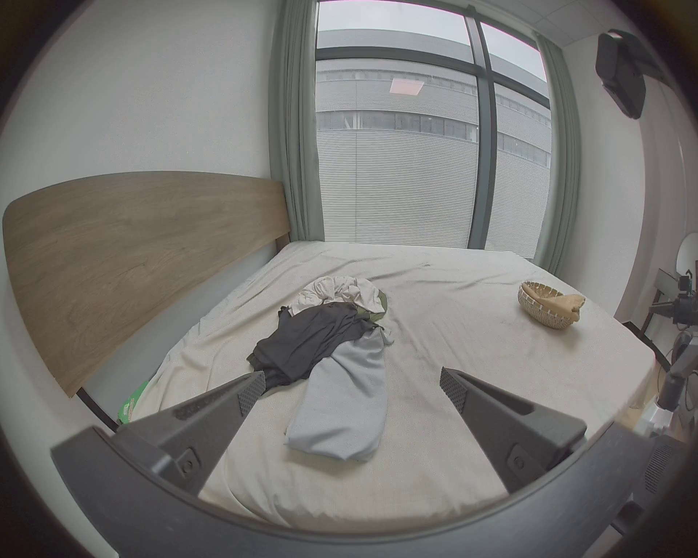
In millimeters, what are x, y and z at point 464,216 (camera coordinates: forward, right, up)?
(1418, 1001, 546)

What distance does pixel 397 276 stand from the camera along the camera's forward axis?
2.792 feet

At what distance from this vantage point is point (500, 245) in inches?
54.37

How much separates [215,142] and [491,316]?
4.384 ft

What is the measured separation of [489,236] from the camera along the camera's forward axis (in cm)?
136.3

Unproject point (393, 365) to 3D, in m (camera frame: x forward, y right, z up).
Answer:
(0.415, 0.108, -0.203)

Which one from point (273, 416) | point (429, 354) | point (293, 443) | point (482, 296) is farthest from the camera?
point (482, 296)

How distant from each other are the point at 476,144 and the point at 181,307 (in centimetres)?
214.6

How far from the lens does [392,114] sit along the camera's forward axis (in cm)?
114.0

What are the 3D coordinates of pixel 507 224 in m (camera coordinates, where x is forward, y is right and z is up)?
(1.306, 1.394, 0.481)

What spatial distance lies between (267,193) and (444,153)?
1370mm

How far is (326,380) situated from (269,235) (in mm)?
980

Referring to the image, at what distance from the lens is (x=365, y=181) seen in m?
1.35

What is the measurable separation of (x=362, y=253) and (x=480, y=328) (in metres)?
0.81

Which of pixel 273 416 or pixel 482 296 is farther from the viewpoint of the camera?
pixel 482 296

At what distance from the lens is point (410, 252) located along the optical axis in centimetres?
123.2

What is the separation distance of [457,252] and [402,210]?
21.07 inches

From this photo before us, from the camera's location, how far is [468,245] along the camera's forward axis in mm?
1508

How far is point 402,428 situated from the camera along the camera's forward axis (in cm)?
27.3

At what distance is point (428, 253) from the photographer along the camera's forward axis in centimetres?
123.7

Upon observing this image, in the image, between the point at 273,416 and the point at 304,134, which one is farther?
the point at 304,134

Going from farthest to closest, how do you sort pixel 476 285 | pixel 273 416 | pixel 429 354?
pixel 476 285 > pixel 429 354 > pixel 273 416

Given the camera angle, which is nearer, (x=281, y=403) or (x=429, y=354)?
(x=281, y=403)
